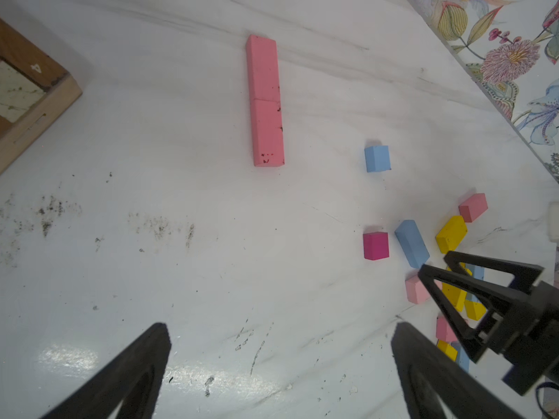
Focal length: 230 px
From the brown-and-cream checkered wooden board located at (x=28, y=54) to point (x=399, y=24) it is forty-three centimetres.
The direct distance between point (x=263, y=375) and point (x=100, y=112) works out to twenty-seven centimetres.
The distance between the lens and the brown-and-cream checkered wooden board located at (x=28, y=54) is fifteen centimetres.
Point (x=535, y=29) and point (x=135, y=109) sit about sixty-two centimetres from each other.
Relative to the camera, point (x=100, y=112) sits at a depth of nineteen centimetres.
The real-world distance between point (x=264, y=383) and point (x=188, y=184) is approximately twenty centimetres.
